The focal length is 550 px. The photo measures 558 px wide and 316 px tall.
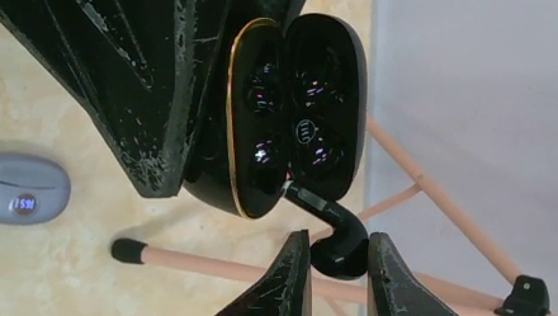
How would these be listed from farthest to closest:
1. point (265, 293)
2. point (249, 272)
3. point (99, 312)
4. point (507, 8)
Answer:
point (507, 8) → point (99, 312) → point (249, 272) → point (265, 293)

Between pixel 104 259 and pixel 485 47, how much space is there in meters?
0.440

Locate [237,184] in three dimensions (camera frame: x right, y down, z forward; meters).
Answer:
(-0.010, 0.007, 0.139)

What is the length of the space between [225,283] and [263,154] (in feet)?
1.420

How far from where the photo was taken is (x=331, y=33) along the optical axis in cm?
14.0

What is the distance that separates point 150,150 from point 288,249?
1.71 inches

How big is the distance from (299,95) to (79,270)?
35.7cm

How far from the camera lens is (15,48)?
0.395m

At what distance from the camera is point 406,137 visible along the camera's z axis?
681mm

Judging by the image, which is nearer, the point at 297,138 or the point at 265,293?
the point at 265,293

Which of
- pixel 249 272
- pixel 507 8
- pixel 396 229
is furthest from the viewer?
pixel 396 229

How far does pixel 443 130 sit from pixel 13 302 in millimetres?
467

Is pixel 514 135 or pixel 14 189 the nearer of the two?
pixel 14 189

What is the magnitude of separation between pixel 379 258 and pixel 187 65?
0.187ft

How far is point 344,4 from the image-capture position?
61.4 cm

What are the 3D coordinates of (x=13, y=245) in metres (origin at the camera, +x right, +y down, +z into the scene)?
(-0.184, 0.062, 0.412)

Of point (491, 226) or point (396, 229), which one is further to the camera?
point (396, 229)

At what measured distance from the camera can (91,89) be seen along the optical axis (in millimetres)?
140

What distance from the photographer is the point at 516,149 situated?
58.1 cm

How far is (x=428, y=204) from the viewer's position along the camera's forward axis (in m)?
0.673

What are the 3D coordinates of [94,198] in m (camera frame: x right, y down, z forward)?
(-0.140, 0.032, 0.448)

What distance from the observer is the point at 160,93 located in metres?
0.128

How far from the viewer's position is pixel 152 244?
49.1 centimetres
